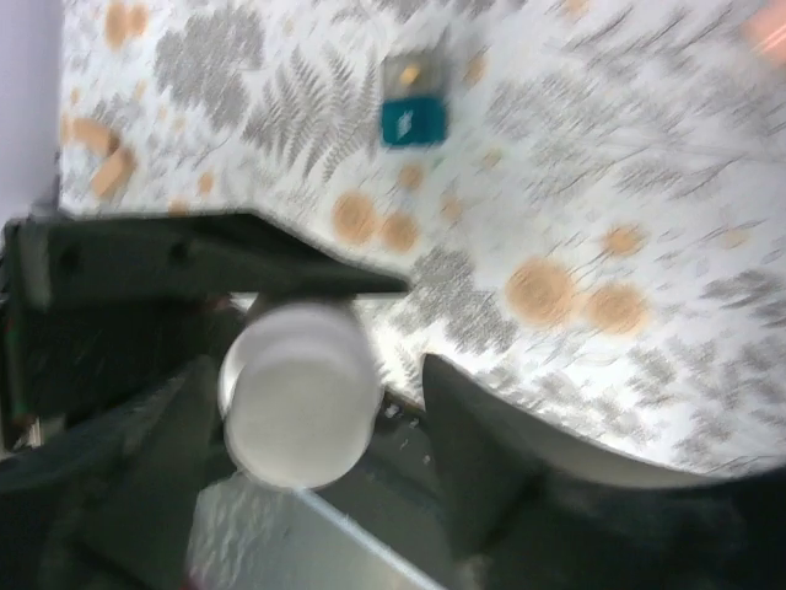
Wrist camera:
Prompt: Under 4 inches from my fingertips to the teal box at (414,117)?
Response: No

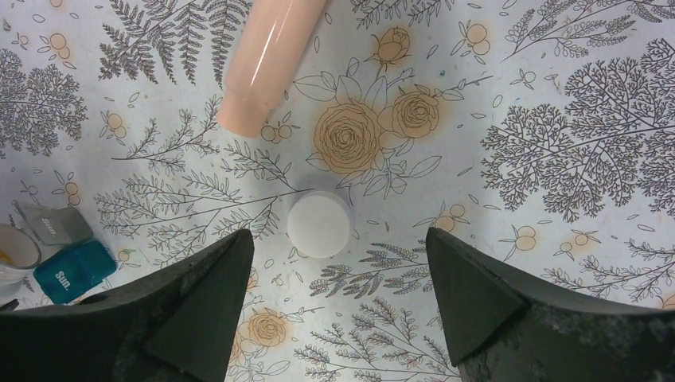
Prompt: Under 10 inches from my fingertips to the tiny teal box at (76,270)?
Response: Yes

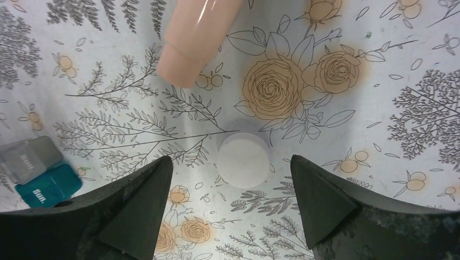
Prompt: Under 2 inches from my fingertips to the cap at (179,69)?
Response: No

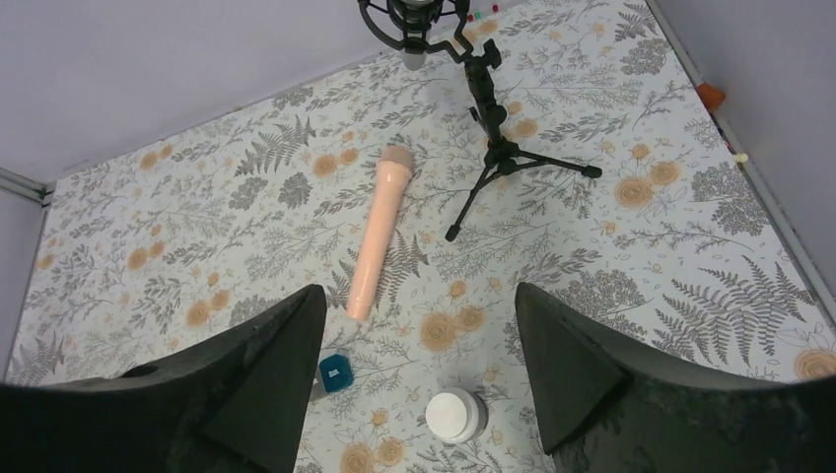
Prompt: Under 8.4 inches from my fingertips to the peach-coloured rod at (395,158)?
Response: No

